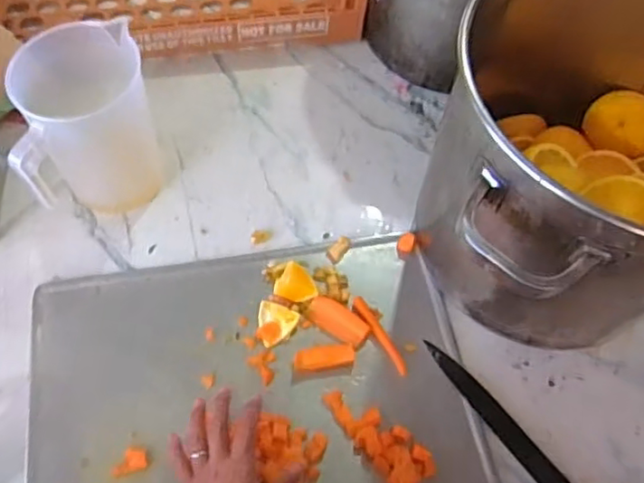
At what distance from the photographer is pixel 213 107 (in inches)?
32.29

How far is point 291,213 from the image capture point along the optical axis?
0.740 metres

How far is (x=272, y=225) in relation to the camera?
733mm

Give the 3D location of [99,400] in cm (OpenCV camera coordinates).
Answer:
(-23.4, 16.4, 62.7)

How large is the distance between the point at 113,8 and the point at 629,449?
2.831 feet

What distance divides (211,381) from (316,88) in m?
0.420

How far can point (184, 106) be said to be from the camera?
2.683 feet

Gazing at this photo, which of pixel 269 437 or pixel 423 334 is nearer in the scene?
pixel 269 437

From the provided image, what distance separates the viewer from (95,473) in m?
0.597

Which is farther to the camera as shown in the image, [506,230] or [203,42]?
[203,42]

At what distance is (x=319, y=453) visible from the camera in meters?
0.616

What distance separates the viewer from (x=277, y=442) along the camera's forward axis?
1.990 ft

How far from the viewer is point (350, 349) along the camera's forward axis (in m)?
0.665

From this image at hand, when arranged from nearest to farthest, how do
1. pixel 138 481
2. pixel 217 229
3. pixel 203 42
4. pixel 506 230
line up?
pixel 506 230 < pixel 138 481 < pixel 217 229 < pixel 203 42

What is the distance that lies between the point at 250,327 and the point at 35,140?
297 mm

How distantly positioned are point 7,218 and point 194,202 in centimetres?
23.0

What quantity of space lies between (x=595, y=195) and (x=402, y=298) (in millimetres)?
234

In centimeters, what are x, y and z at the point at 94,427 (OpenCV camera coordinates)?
(-23.4, 18.9, 61.5)

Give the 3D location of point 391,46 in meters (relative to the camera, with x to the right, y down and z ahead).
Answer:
(0.090, -0.265, 0.826)

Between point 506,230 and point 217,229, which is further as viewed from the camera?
point 217,229

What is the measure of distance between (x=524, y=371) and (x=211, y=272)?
353mm

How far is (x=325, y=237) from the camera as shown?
28.70 inches

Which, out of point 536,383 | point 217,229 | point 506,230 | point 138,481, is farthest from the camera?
point 217,229
